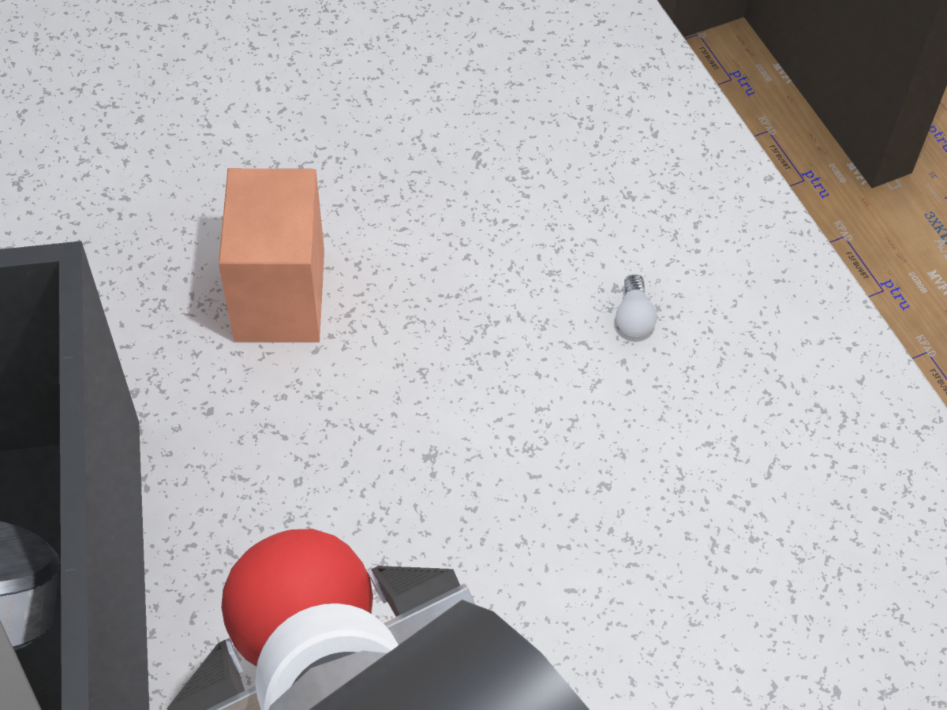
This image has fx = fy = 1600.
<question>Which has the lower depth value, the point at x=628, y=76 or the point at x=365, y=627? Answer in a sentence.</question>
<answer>Of the point at x=365, y=627 and the point at x=628, y=76, the one nearer the lens is the point at x=365, y=627.</answer>
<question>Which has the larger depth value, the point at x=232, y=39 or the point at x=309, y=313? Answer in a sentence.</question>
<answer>Between the point at x=309, y=313 and the point at x=232, y=39, the one that lies farther from the camera is the point at x=232, y=39.</answer>
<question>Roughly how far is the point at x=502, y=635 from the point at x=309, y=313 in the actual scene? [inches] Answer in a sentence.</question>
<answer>The estimated distance from the point at x=309, y=313 to the point at x=502, y=635 is 17.7 inches.</answer>
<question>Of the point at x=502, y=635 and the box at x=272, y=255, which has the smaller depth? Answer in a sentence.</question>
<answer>Between the point at x=502, y=635 and the box at x=272, y=255, the one more in the foreground is the point at x=502, y=635.</answer>
